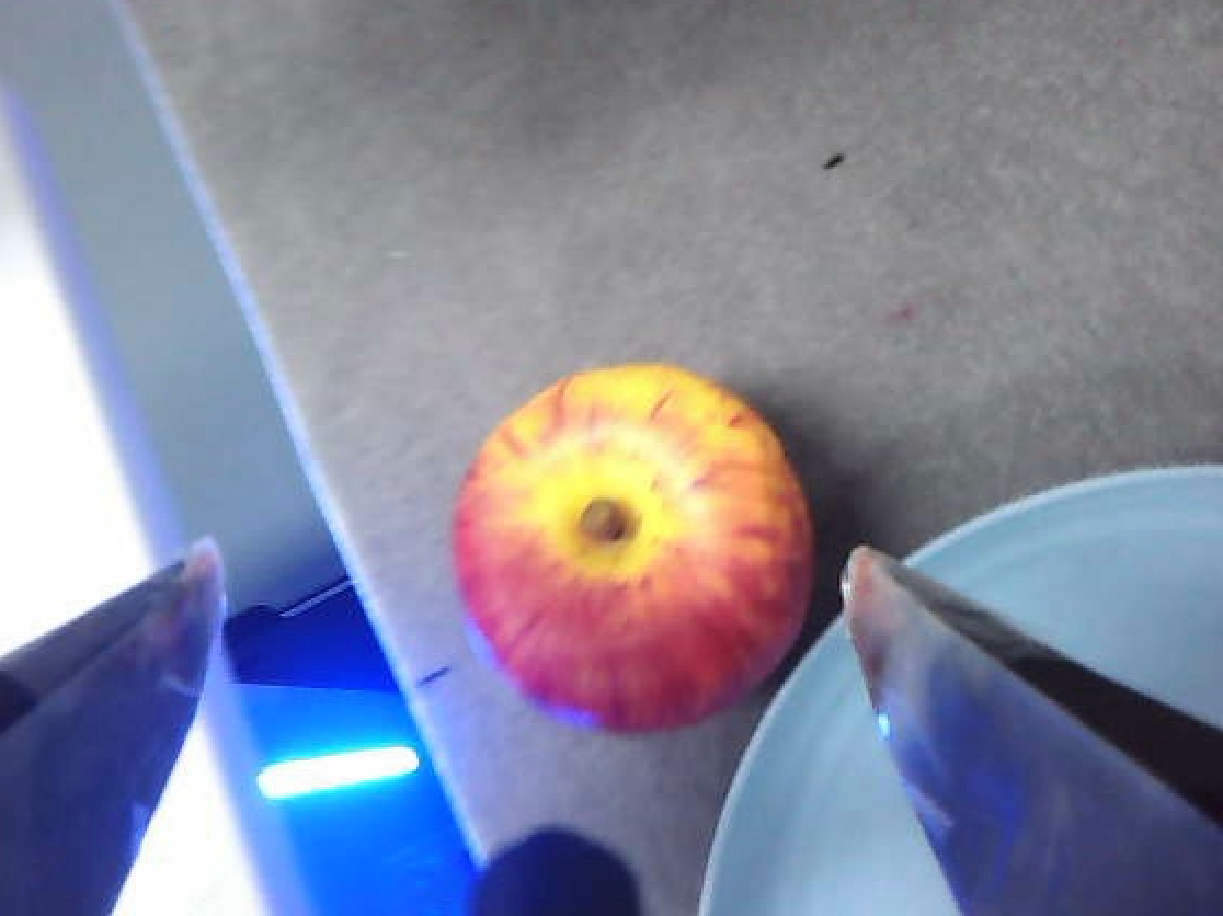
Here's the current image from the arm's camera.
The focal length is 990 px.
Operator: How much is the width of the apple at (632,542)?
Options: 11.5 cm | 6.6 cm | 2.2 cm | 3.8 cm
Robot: 6.6 cm
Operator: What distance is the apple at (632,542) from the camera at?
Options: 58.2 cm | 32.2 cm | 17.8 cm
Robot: 17.8 cm
